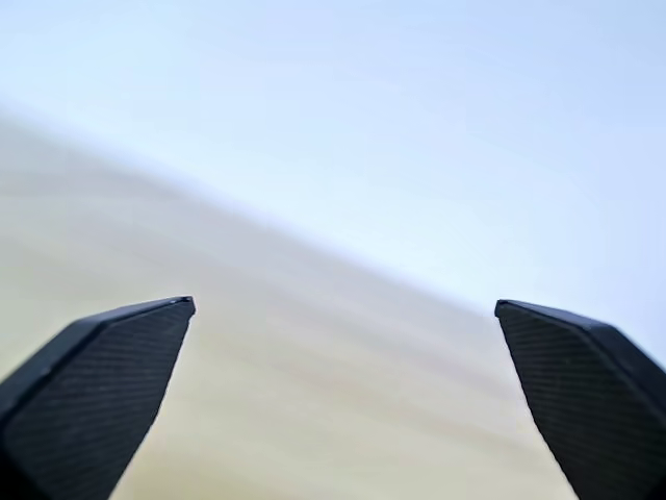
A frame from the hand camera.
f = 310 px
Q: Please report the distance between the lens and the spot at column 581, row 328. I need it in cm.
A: Approximately 6.3 cm.
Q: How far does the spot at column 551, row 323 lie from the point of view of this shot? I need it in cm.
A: Approximately 7.2 cm.
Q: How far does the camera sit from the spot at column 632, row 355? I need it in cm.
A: Approximately 5.5 cm.
